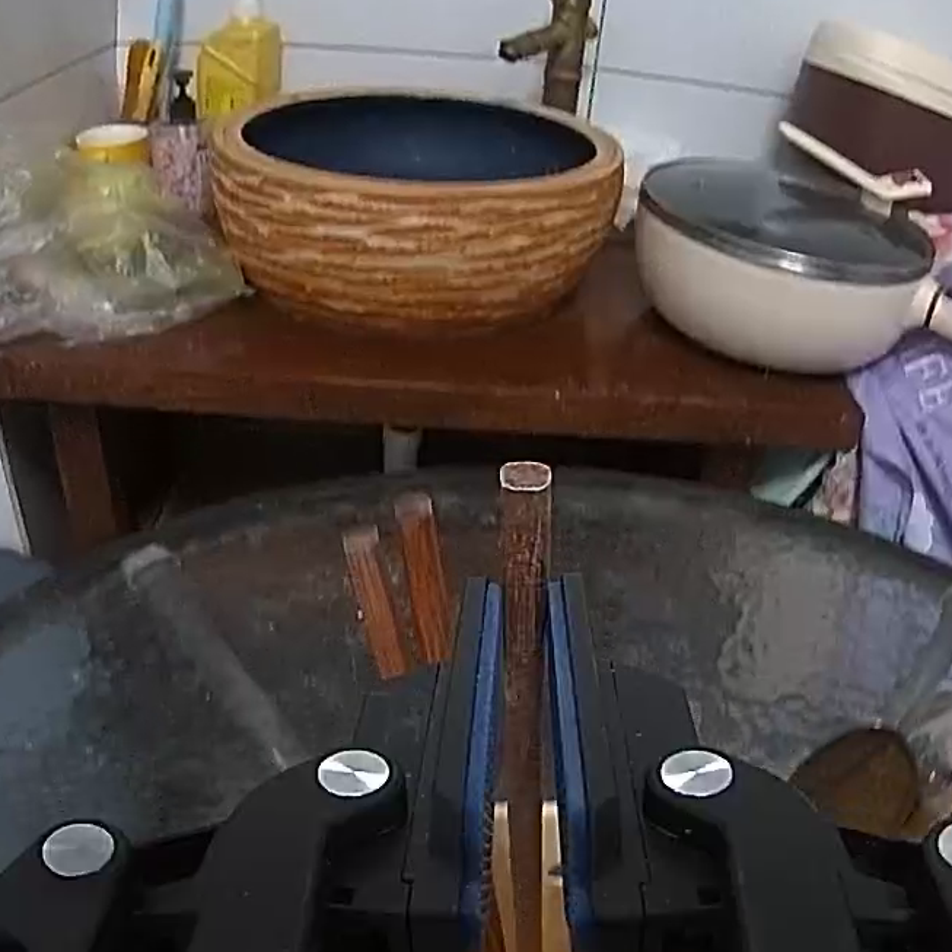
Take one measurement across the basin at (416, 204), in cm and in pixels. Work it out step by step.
Physical span: about 35.1 cm
Edges: (210, 196), (611, 229)
Apparent span = sqrt((611 - 210)^2 + (229 - 196)^2) = 402 px
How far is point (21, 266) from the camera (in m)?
0.679
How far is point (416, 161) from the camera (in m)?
0.941
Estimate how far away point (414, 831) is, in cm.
7.4
